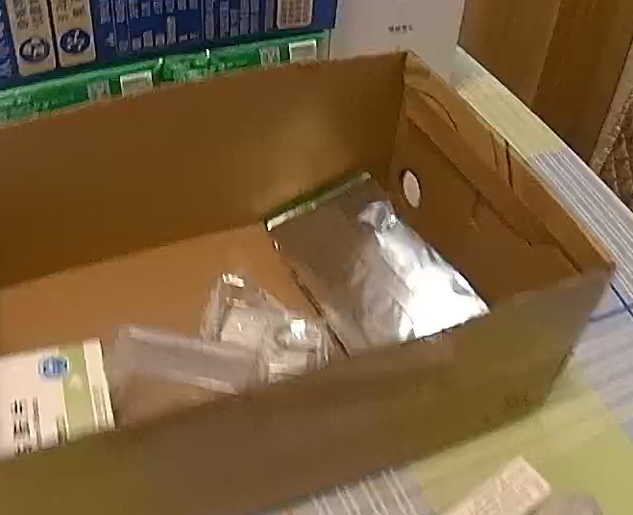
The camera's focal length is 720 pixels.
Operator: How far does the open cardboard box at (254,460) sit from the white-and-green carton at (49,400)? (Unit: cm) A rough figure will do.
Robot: 13 cm
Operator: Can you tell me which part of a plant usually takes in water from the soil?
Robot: The roots usually take in water from the soil.
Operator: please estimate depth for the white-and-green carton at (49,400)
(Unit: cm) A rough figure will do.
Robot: 37 cm
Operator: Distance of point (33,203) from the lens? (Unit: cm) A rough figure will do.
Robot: 42 cm
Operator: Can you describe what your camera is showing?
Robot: An open brown cardboard box holding a shiny silver packet, some clear plastic packaging and a white-and-green carton sits on a patterned cloth, with blue and green packages behind it.
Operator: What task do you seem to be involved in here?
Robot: I seem to be packing items into a box or taking them out of it.
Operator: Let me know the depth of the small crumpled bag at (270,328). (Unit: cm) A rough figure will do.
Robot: 43 cm
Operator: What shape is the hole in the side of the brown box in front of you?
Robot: The hole is round, looking slightly oval from this angle.
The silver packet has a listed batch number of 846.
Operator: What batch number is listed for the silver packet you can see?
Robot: Batch number 846.
